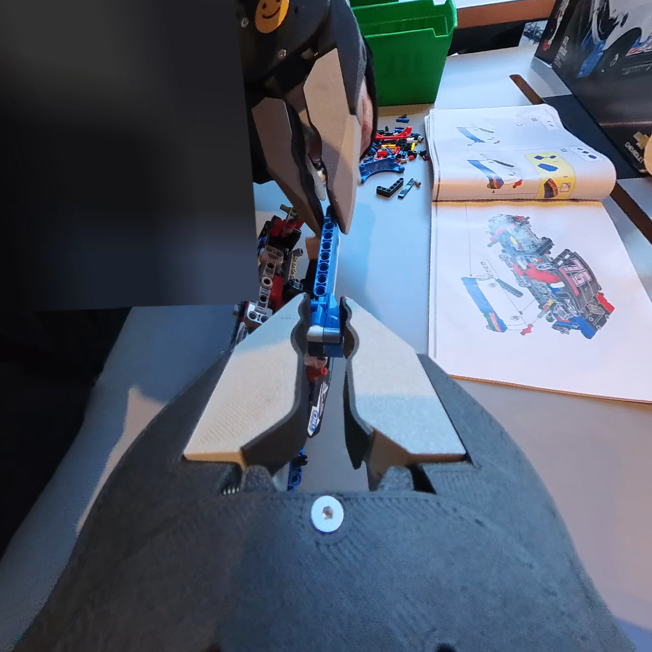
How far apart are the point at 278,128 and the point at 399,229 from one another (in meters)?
0.211

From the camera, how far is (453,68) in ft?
1.972

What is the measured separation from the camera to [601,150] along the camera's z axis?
0.385 m

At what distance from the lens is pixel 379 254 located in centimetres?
32.8

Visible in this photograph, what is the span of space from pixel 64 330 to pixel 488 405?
1.267 ft

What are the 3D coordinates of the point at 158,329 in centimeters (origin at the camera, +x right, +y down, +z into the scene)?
(-18.7, 0.4, 30.5)

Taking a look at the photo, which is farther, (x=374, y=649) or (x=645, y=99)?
(x=645, y=99)

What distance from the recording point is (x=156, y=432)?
6.8 cm

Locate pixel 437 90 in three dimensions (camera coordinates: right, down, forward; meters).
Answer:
(0.205, -0.434, 0.503)

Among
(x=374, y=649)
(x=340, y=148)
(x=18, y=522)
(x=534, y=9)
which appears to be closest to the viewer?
(x=374, y=649)

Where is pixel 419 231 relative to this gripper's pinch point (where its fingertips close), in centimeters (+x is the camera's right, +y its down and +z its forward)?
(11.7, -10.4, 18.9)

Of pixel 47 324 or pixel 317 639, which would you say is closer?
pixel 317 639

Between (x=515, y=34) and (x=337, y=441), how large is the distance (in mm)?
1009

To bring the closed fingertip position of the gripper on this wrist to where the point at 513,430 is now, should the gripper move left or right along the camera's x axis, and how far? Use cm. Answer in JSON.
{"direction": "right", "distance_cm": 14.5}

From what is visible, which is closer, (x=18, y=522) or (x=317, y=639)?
(x=317, y=639)

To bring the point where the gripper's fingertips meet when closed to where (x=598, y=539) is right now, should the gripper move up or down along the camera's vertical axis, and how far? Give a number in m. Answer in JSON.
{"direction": "down", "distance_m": 0.149}

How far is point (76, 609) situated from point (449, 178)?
1.395 ft

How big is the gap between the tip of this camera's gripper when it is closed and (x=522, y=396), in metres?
0.191

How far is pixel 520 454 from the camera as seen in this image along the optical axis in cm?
6.4

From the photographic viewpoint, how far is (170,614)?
39mm

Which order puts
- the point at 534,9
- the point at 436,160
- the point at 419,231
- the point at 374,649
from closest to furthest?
1. the point at 374,649
2. the point at 419,231
3. the point at 436,160
4. the point at 534,9

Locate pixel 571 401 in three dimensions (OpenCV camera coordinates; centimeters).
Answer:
(19.6, 6.0, 21.8)

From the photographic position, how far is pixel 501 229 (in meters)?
0.318

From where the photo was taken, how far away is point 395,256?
0.323 metres

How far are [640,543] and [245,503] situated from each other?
0.859ft

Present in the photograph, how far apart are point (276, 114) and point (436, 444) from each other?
207 mm

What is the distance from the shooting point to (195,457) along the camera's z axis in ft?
0.207
